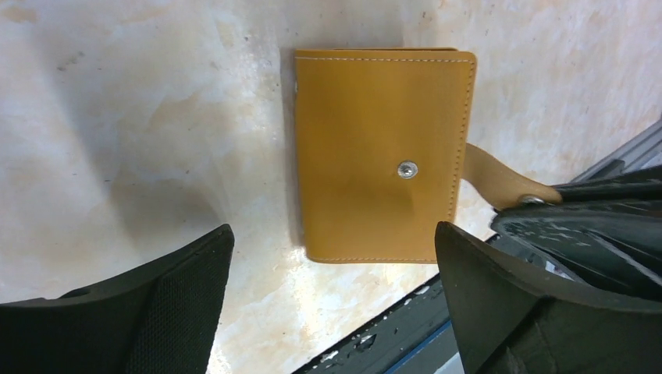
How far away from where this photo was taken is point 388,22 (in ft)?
0.56

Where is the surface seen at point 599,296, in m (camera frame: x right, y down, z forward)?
(0.055, 0.023, 0.070)

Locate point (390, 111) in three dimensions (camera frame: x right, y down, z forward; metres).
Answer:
(0.024, -0.033, 0.147)

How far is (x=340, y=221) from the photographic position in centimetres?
16.8

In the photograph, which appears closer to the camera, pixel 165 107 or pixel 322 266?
pixel 165 107

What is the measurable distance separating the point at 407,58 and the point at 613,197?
0.336 ft

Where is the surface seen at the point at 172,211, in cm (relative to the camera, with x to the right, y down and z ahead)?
(-6.8, 1.0, 14.0)

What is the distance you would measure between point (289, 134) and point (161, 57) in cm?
6.1

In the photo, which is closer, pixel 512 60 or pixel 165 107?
pixel 165 107

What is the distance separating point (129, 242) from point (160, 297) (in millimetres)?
62

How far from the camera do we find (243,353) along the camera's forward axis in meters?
0.19

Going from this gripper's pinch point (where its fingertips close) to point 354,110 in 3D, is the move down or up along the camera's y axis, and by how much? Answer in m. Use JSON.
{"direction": "up", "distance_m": 0.053}

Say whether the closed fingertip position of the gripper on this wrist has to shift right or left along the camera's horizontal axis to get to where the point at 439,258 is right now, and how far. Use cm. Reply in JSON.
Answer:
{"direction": "right", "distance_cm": 4.4}

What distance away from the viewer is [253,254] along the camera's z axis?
17.1cm

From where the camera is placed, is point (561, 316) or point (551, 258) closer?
point (561, 316)

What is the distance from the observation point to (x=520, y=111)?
0.27 metres

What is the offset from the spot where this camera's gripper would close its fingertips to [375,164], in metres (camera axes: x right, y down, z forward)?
(0.018, -0.030, 0.007)

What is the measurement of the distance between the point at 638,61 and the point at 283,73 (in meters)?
0.45

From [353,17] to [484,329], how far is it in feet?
0.46

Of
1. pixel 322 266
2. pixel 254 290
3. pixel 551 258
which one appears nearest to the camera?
pixel 551 258

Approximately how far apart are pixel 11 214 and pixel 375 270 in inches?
7.47

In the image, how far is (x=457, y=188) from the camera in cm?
16.1

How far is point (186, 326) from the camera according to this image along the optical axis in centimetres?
10.0

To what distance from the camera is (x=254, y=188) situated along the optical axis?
15.9 cm

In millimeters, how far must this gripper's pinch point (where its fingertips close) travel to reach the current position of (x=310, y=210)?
23

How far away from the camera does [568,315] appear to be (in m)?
0.06

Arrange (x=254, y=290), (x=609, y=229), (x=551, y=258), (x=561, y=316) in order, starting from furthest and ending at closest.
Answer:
(x=254, y=290) → (x=551, y=258) → (x=609, y=229) → (x=561, y=316)
